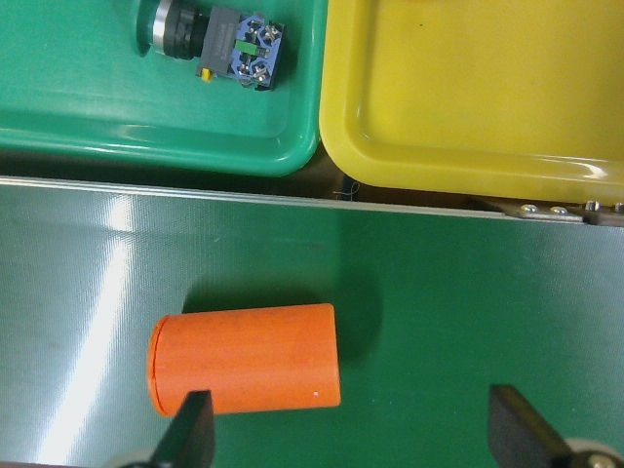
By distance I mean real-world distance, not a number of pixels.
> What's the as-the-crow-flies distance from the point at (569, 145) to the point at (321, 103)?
6.0 inches
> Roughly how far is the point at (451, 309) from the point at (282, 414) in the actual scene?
4.0 inches
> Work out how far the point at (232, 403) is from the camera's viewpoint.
7.6 inches
